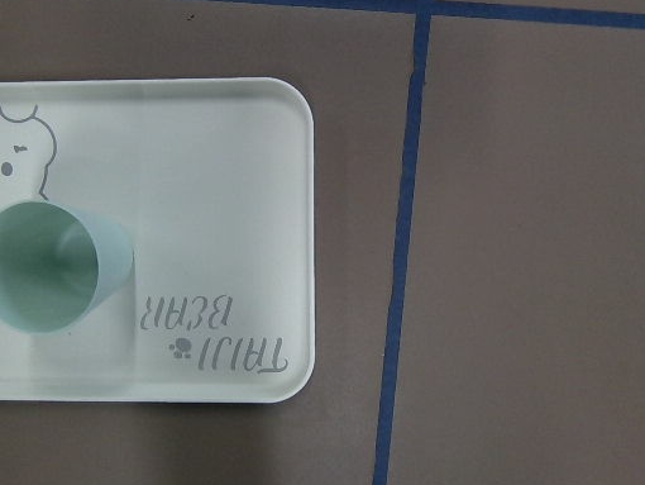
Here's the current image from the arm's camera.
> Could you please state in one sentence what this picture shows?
The picture shows a pale green cup on a white tray decorated with a cartoon bear and lettering, resting on a brown surface marked with blue tape.
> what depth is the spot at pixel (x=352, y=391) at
The spot at pixel (x=352, y=391) sits about 41.2 cm away.
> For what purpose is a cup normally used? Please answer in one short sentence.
A cup is normally used for holding and drinking beverages.
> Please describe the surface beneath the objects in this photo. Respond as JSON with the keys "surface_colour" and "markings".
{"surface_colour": "brown", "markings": "blue strips of tape"}
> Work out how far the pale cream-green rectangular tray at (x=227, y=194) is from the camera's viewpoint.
Maybe 40.4 cm.
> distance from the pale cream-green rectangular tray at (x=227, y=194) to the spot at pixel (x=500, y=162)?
Best guess: 18.8 cm.
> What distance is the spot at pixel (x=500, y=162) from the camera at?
Somewhere near 40.2 cm.
